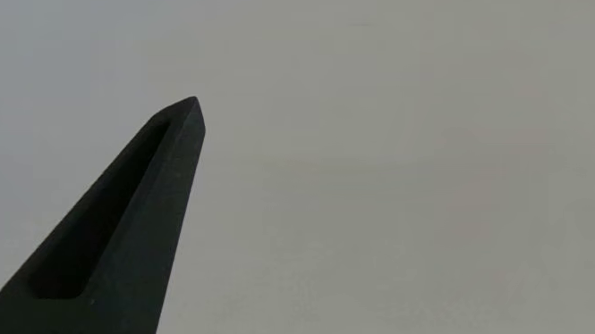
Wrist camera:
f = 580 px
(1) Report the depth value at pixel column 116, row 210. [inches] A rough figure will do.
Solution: That's 4 inches.
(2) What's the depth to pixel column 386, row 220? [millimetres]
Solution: Approximately 223 millimetres.
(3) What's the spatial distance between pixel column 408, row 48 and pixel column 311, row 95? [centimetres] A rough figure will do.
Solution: Around 6 centimetres, point to point.
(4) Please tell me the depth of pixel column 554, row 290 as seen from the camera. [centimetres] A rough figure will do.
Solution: It's roughly 19 centimetres from the lens.
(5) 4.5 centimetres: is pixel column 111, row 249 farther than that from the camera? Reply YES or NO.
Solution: YES
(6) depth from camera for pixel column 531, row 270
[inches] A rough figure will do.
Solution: Its depth is about 8 inches.
